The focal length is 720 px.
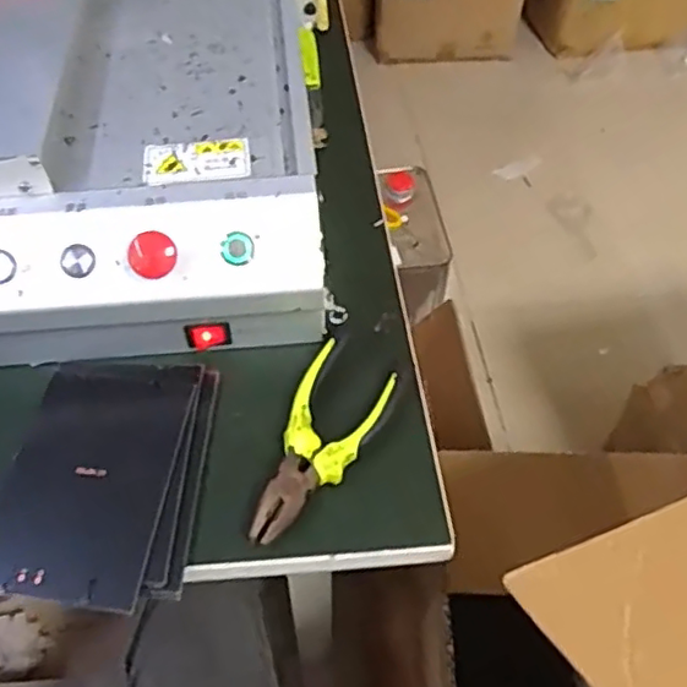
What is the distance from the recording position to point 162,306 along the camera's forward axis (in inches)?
17.92

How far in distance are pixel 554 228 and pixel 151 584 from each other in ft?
4.653

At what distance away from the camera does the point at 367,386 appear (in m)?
0.498

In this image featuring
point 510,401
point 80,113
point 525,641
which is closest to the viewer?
point 80,113

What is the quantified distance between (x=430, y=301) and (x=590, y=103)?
1.067 metres

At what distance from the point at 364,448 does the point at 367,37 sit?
85.28 inches

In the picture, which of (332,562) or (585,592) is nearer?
(585,592)

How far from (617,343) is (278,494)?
1.256m

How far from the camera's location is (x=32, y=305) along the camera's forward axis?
1.451ft

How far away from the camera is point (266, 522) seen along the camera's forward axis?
433 mm

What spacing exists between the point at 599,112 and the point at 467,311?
784 mm

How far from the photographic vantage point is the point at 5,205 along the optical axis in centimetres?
44.4

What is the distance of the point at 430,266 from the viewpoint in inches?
46.04

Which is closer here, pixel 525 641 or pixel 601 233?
pixel 525 641

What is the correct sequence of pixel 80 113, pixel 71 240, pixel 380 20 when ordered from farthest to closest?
pixel 380 20
pixel 80 113
pixel 71 240

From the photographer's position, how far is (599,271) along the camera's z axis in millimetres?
1576

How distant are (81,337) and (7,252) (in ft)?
0.256

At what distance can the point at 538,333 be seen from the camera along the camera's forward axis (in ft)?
5.113

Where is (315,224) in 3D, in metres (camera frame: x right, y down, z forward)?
(-0.018, -0.075, 0.451)

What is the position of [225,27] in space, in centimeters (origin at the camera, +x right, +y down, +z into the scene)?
(-9.6, -25.9, 56.9)

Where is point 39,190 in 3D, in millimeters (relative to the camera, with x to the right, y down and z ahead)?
(-194, -98, 444)

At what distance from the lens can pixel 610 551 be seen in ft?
1.323
